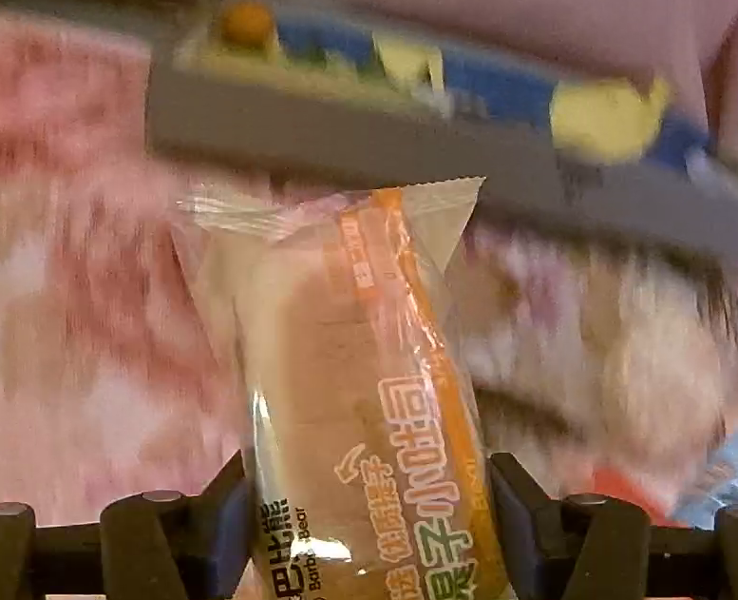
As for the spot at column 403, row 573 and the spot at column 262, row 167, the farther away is the spot at column 262, row 167.
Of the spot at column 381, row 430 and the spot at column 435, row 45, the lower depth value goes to the spot at column 381, row 430.
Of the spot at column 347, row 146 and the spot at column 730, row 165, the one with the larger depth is the spot at column 730, row 165.
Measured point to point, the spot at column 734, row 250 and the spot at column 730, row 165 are 130 mm apart.
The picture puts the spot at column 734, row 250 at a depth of 328 mm.
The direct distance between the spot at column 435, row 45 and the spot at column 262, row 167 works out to 277 mm.
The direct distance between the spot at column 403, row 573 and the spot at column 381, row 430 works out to 27 mm.
